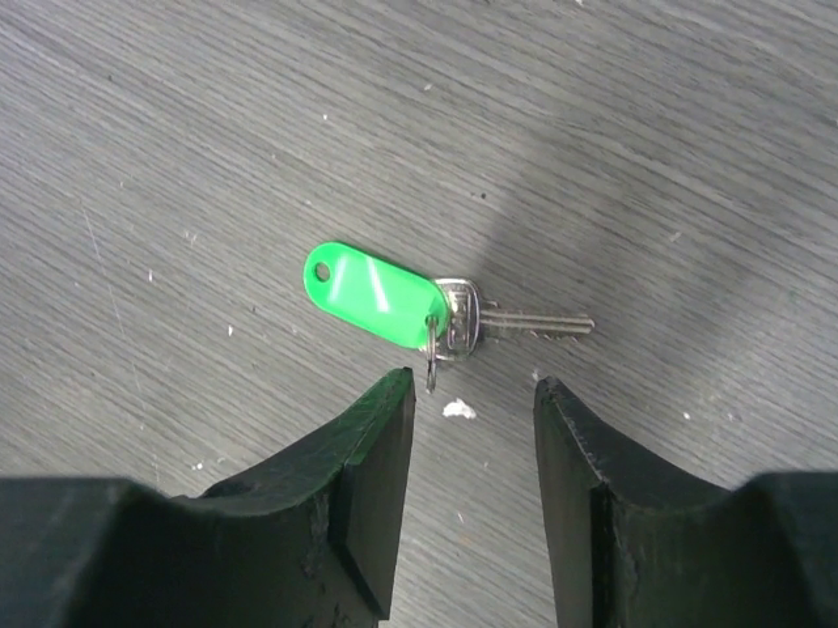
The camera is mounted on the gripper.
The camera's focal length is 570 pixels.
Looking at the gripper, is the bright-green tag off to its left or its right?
left

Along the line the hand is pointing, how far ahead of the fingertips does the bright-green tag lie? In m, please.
0.034 m

